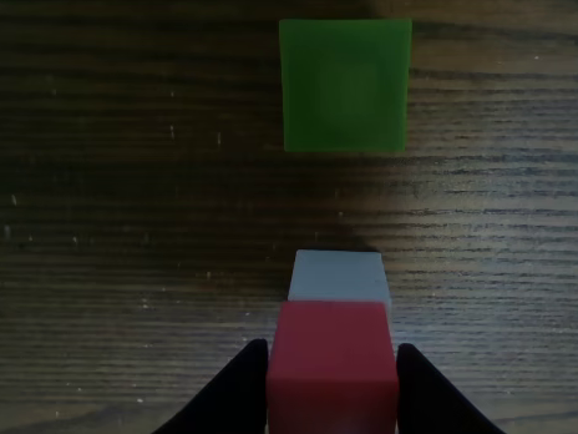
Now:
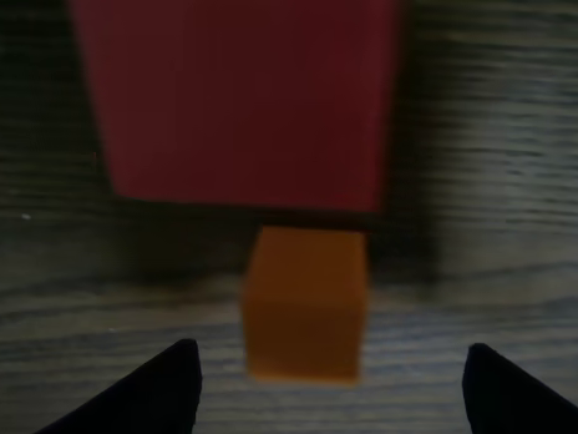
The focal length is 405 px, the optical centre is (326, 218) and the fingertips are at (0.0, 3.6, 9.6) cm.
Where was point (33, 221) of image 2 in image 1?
[144, 403]
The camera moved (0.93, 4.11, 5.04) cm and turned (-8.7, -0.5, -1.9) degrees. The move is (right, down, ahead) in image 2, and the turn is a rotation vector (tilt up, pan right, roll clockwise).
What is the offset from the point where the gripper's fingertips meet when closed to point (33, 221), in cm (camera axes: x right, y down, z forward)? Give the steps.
Same point in image 1: (144, 403)
Lens distortion: small
Corrected for the turn = (144, 403) rotated by (8.7, 0.5, 1.9) degrees = (153, 327)
Parallax in x = 153 - 33 = 120 px
Pixels from centre = 153 - 326 = -173 px
Depth = (focal length · move right - pixels from centre · move ahead) / parallax = (405 · 0.93 - (-173) · 5.04) / 120 = (376.65 - (-871.92)) / 120 = 1248.57 / 120 = 10.4 cm
Right of the camera = (x - centre x) · depth / focal length = (33 - 326) · 10.4 / 405 = -7.5 cm
Down from the camera = (y - centre y) · depth / focal length = (221 - 218) · 10.4 / 405 = 0.1 cm
From the fingertips = (right, down, depth) - fingertips = (-7.5, 0.1, 10.4) - (0.0, 3.6, 9.6) = (-7.5, -3.5, 0.8) cm
Between the fingers? no
